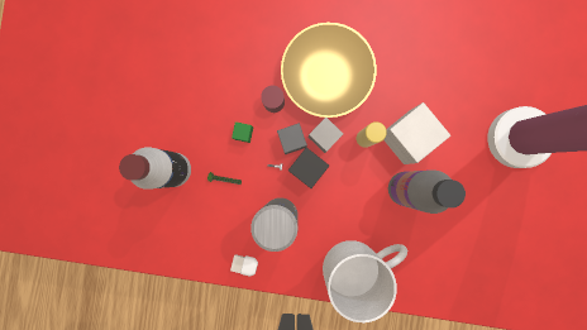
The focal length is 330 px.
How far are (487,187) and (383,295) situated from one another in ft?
0.75

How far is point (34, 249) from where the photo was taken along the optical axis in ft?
1.67

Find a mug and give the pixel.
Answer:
[361, 280]

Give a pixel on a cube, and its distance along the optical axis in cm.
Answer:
(309, 167), 46.4 cm

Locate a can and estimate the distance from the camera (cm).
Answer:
(275, 225), 37.1 cm

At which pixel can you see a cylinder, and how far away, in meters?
(371, 134), 0.435 meters

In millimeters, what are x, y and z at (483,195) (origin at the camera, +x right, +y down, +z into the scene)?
(287, 46, 501)

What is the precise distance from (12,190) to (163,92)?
0.912 feet

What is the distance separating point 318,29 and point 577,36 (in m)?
0.39

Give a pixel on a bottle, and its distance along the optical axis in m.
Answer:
(426, 191), 0.376 m

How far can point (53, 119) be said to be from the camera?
20.25 inches

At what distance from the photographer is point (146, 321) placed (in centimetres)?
120.1

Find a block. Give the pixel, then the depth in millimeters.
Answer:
[325, 134], 473 millimeters

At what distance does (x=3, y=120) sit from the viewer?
51.5cm

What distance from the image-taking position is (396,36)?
51.2 cm

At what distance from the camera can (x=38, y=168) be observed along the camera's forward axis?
0.51m

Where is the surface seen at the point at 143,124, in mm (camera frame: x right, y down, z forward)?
(-230, -62, 512)

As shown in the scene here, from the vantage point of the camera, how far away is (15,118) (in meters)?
0.52

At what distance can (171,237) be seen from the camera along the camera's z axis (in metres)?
0.51
